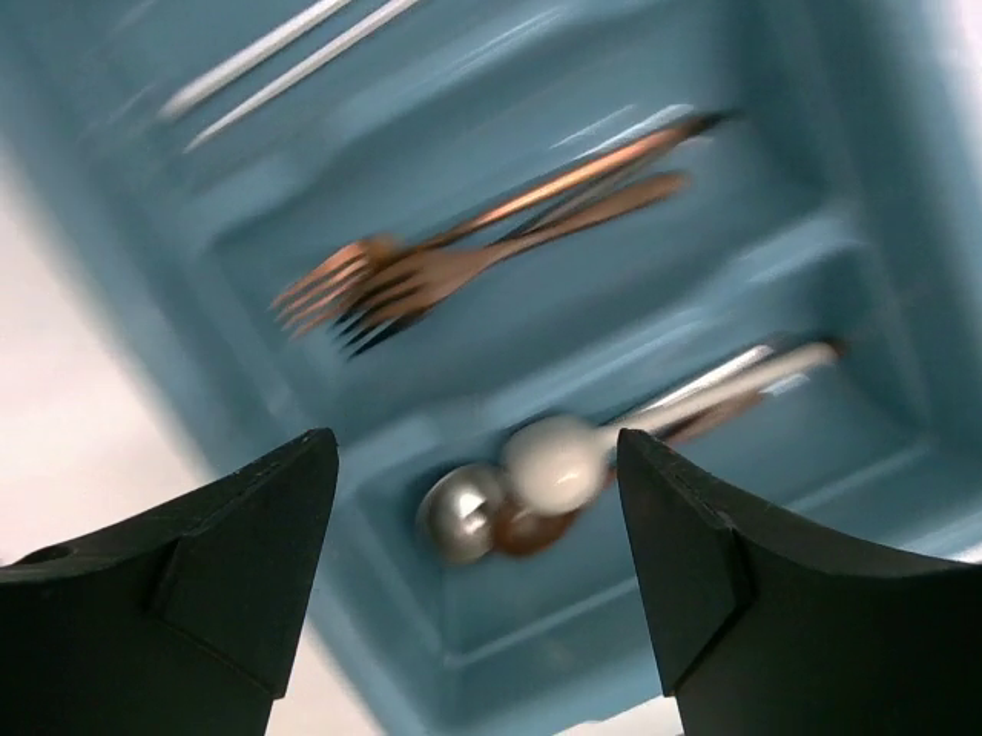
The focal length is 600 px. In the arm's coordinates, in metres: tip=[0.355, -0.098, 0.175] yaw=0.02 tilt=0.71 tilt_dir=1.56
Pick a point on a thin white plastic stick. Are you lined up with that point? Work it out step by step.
Thin white plastic stick: at (292, 26)
Spot straight below the gripper: (477, 355)
Offset right in the image ≈ -0.081 m
Offset up in the image ≈ 0.150 m
Image right, in the arm's axes = (cos(yaw), sin(yaw)) = (cos(0.02), sin(0.02)) = (1.000, 0.020)
Image up, in the arm's axes = (-sin(yaw), cos(yaw)) = (-0.020, 1.000)
Move = offset right × image right + offset up × image up = -0.081 × (1.000, 0.020) + 0.150 × (-0.020, 1.000) = (-0.084, 0.148) m
Target = tip + move = (0.355, -0.098) + (-0.084, 0.148) = (0.271, 0.050) m
Distance to move = √((-0.084)² + 0.148²) = 0.170 m
Lined up (within 0.02 m)? 0.170 ≥ 0.02, so no
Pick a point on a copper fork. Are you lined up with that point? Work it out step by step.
Copper fork: at (370, 253)
Spot straight below the gripper: (477, 355)
Offset right in the image ≈ -0.050 m
Offset up in the image ≈ 0.050 m
Image right, in the arm's axes = (cos(yaw), sin(yaw)) = (cos(0.02), sin(0.02)) = (1.000, 0.020)
Image up, in the arm's axes = (-sin(yaw), cos(yaw)) = (-0.020, 1.000)
Move = offset right × image right + offset up × image up = -0.050 × (1.000, 0.020) + 0.050 × (-0.020, 1.000) = (-0.051, 0.049) m
Target = tip + move = (0.355, -0.098) + (-0.051, 0.049) = (0.304, -0.049) m
Distance to move = √((-0.051)² + 0.049²) = 0.071 m
Lined up (within 0.02 m)? 0.071 ≥ 0.02, so no
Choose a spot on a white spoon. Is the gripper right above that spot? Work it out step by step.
White spoon: at (557, 463)
Spot straight below the gripper: (477, 355)
Offset right in the image ≈ 0.036 m
Offset up in the image ≈ -0.049 m
Image right, in the arm's axes = (cos(yaw), sin(yaw)) = (cos(0.02), sin(0.02)) = (1.000, 0.020)
Image up, in the arm's axes = (-sin(yaw), cos(yaw)) = (-0.020, 1.000)
Move = offset right × image right + offset up × image up = 0.036 × (1.000, 0.020) + (-0.049) × (-0.020, 1.000) = (0.037, -0.048) m
Target = tip + move = (0.355, -0.098) + (0.037, -0.048) = (0.392, -0.146) m
Distance to move = √(0.037² + (-0.048)²) = 0.061 m
Lined up (within 0.02 m)? 0.061 ≥ 0.02, so no
